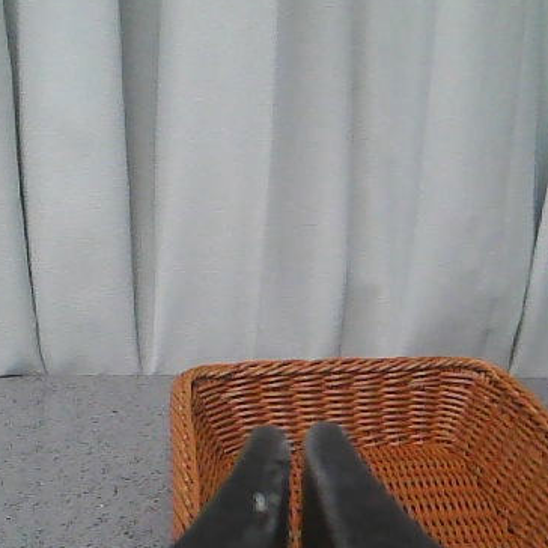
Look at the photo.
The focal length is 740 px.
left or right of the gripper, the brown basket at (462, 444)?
Right.
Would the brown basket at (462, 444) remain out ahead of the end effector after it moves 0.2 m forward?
Yes.
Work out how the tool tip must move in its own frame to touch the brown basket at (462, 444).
0.126 m right; 0.211 m down; 0.365 m forward.
